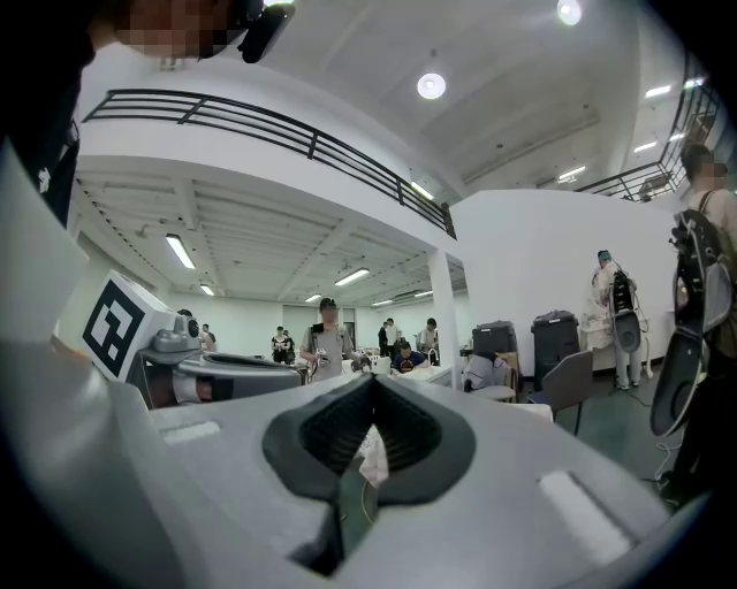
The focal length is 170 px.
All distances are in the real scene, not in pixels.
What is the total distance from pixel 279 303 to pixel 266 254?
3087 mm

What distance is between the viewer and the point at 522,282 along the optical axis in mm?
2324

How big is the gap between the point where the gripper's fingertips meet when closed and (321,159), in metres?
2.386

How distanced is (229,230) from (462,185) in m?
6.604

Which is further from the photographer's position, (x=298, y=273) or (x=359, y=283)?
(x=359, y=283)

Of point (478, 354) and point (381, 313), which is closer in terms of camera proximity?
point (478, 354)

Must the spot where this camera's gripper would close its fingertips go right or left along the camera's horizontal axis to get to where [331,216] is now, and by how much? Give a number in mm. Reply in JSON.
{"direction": "left", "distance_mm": 535}

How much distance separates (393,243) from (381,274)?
4.832 ft

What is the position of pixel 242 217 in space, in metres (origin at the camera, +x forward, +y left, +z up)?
(1.815, 1.661, 0.906)

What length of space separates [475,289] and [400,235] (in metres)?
1.842

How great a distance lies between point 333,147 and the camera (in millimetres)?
1930

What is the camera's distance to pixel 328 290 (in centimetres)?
515.3

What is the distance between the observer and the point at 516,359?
1.666 metres

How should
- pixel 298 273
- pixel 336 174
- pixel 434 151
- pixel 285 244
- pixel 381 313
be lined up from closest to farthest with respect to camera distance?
1. pixel 336 174
2. pixel 285 244
3. pixel 298 273
4. pixel 434 151
5. pixel 381 313

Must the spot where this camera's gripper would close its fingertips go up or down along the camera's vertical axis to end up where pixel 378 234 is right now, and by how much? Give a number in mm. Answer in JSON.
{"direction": "up", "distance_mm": 898}

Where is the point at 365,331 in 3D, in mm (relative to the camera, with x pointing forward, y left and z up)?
(6133, 268, -1544)

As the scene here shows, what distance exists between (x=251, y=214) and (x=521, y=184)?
832.7cm

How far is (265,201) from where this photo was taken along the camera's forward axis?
1.669 m

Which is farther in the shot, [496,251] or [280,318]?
[280,318]

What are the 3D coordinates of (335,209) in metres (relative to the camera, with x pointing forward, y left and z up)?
(1.672, 0.384, 0.814)

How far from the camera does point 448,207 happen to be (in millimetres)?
3729

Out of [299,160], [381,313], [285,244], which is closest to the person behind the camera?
[299,160]

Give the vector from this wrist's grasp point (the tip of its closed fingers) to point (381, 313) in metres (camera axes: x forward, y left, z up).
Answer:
(6.621, -0.346, -0.902)

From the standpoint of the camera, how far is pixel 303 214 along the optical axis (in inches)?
78.36

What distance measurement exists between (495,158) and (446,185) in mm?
2266

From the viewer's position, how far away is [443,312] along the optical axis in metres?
2.508

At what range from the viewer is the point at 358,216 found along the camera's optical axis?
1.815 metres
